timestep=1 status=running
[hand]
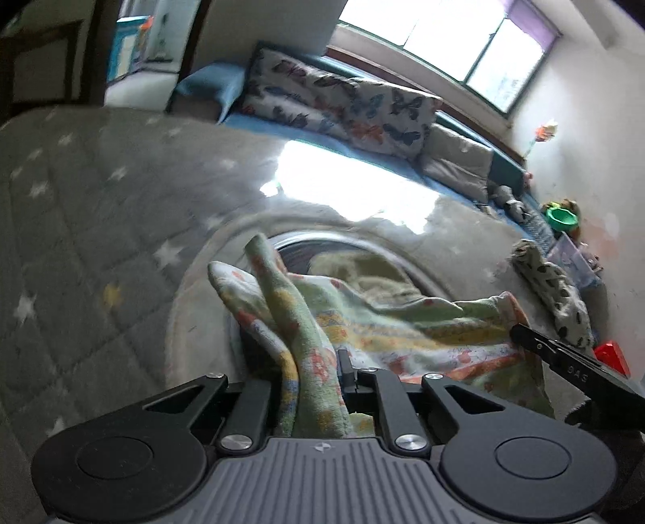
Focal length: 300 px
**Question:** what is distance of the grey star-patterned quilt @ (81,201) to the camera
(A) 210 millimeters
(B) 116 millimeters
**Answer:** A

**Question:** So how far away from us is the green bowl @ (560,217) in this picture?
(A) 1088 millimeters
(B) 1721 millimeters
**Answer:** B

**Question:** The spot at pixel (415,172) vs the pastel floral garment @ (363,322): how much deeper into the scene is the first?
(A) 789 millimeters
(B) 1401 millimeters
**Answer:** B

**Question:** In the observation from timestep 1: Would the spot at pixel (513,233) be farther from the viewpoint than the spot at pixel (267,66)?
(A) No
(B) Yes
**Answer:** A

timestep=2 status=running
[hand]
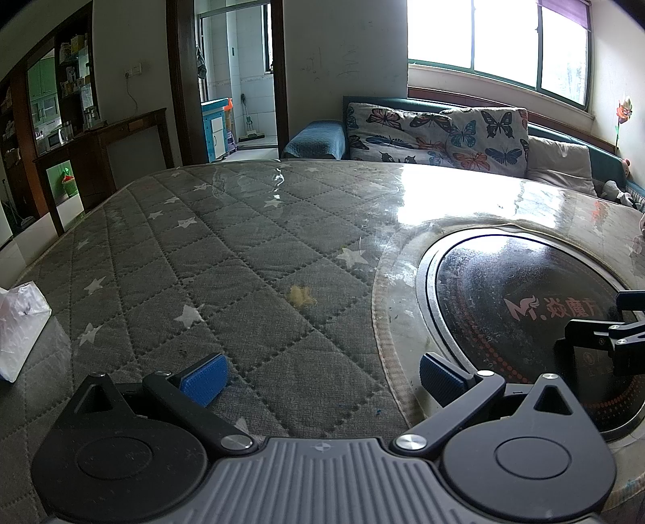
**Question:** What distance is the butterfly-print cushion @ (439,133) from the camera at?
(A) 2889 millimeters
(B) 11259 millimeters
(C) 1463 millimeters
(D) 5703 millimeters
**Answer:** C

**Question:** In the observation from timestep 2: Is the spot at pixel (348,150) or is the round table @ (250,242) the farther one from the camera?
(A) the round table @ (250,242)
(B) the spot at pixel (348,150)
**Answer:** B

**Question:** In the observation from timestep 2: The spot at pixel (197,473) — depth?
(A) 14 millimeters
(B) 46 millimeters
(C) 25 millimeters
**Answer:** B

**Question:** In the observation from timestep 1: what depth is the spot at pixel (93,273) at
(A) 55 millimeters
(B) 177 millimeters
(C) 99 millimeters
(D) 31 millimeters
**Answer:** B

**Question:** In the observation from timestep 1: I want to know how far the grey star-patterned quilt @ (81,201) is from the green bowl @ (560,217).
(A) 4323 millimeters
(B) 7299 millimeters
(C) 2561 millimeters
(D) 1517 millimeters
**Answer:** C

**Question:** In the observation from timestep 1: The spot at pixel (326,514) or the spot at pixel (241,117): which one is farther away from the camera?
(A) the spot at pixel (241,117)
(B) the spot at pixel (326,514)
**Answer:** A

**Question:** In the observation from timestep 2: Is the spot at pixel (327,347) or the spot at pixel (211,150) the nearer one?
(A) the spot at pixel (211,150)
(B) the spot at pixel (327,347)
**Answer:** B

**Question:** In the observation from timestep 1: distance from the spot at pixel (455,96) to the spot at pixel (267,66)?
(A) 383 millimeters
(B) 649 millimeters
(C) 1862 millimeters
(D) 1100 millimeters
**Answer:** C

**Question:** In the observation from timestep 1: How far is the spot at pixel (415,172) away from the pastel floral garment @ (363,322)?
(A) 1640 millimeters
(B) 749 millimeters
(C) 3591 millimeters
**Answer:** A

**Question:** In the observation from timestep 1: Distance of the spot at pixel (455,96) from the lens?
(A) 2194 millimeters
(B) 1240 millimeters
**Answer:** A

